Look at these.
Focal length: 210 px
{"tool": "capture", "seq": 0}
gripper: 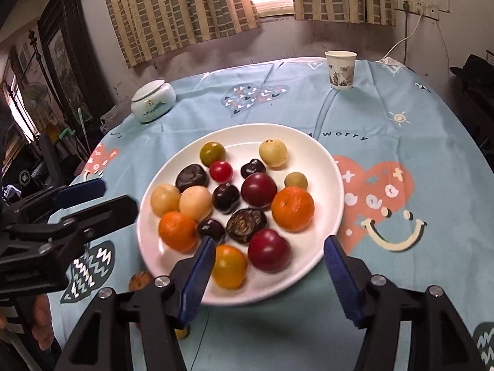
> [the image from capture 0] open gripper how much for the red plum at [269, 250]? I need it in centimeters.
about 4.1 cm
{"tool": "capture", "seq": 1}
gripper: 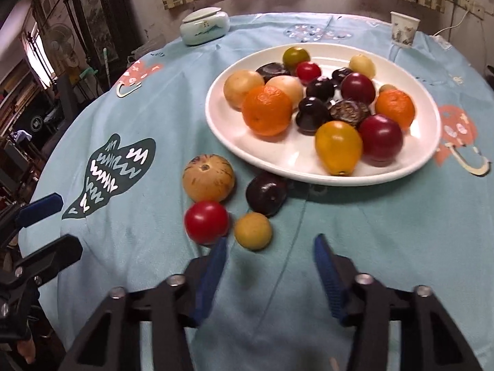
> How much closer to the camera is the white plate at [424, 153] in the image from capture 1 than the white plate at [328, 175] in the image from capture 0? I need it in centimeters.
10.0 cm
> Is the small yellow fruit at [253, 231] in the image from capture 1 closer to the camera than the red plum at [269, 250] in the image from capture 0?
yes
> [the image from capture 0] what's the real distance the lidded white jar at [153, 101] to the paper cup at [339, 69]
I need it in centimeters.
about 46.4 cm
